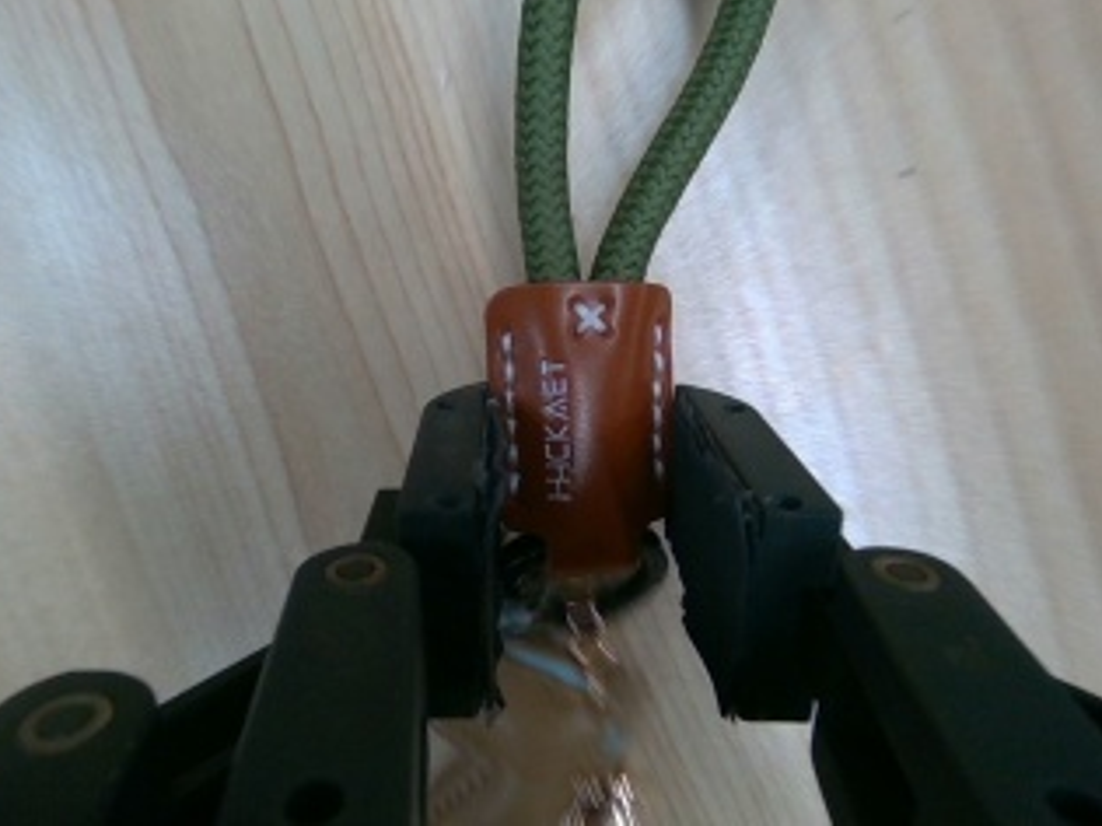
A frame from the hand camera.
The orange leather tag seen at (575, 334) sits 8.8 cm from the camera.
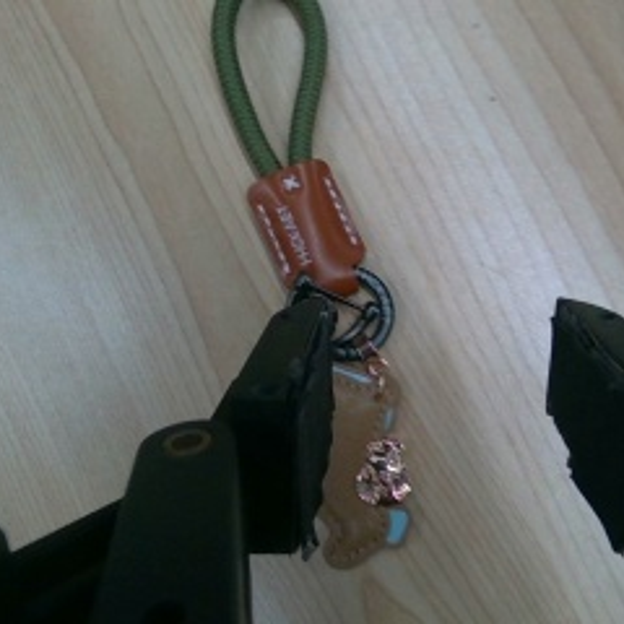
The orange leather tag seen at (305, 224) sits 15.9 cm from the camera.
